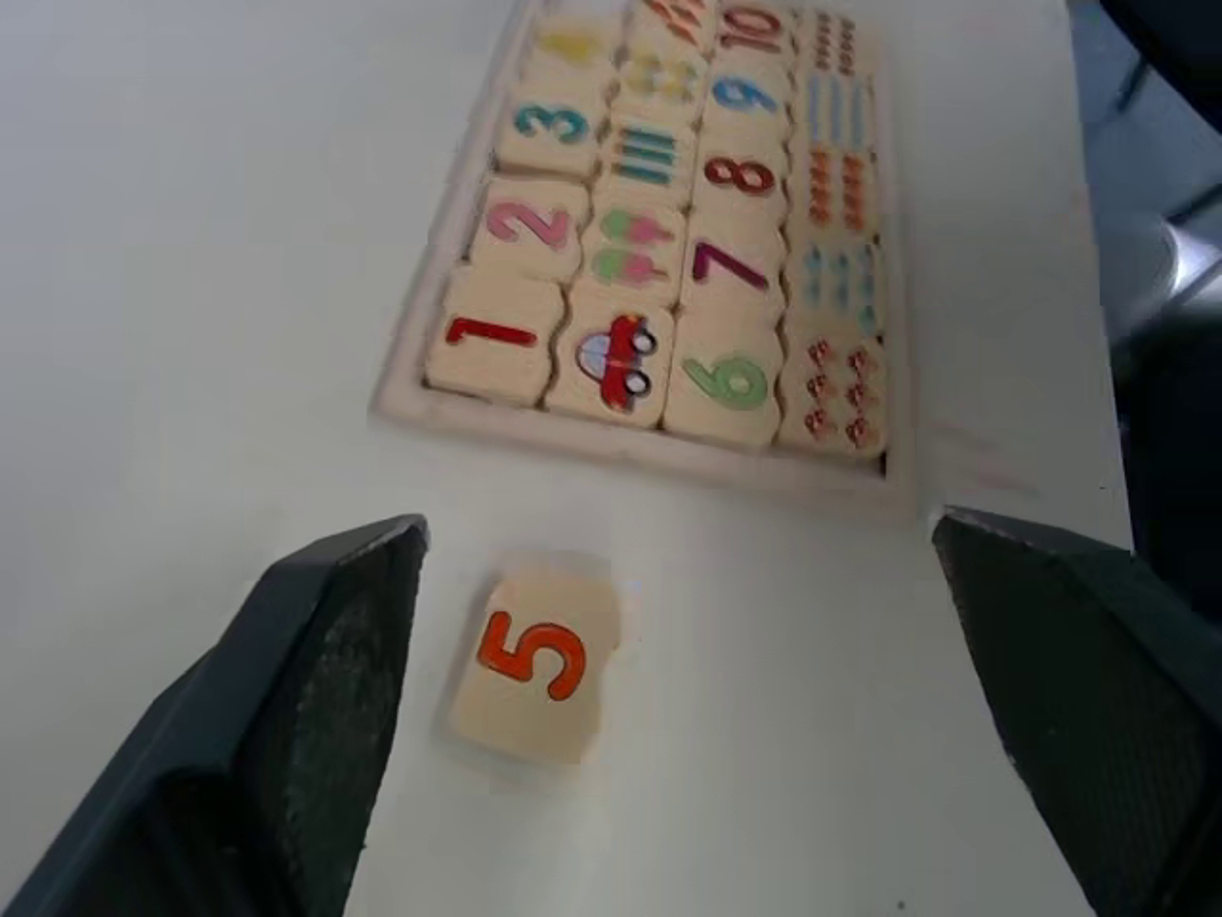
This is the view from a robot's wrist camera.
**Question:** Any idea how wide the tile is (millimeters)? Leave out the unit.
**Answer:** 26

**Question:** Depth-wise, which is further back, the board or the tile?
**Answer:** board

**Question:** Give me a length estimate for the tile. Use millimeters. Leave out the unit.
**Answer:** 39

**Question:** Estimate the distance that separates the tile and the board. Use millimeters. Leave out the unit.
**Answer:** 54

